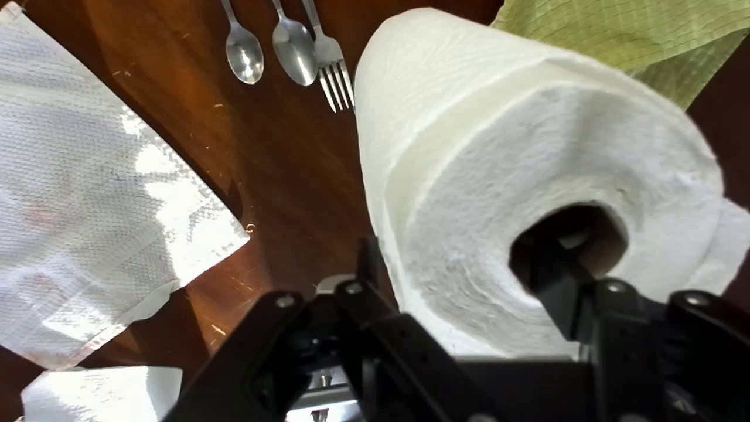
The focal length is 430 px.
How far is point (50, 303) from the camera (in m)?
0.445
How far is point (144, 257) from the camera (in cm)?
44.0
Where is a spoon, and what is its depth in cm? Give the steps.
Pixel: (243, 46)
Endpoints: (226, 44), (256, 37)
Size in the image = sqrt((256 - 226)^2 + (44 - 37)^2) = 31 px
Real size ≈ 2.6 cm
Depth = focal length * real size / size in the image = 430 * 2.6 / 31 = 36.1 cm
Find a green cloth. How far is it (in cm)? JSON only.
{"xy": [668, 40], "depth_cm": 36.0}
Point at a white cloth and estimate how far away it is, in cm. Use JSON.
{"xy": [118, 226], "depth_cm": 42.1}
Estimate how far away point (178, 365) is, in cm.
51.6
